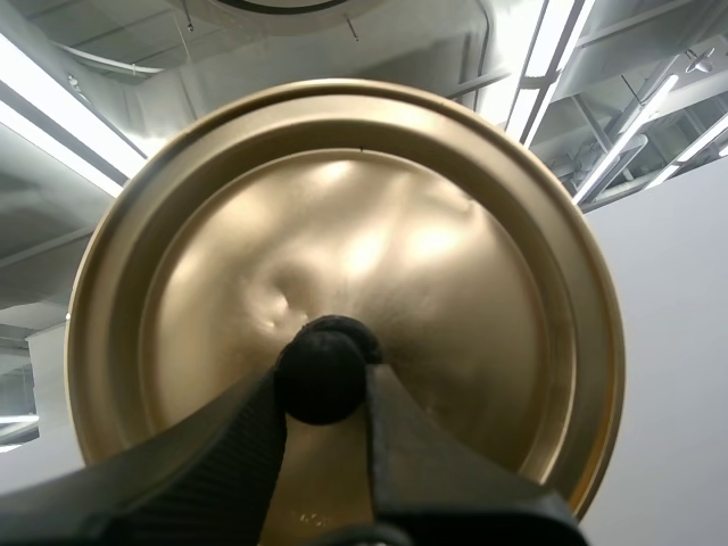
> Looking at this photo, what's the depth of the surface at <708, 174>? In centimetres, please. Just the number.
50.5
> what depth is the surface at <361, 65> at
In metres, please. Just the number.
1.912
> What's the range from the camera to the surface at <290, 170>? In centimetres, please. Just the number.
16.3
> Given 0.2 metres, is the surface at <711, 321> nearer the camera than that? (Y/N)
N
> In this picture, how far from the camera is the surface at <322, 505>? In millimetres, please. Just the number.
144
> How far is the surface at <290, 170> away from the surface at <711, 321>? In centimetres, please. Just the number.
50.7
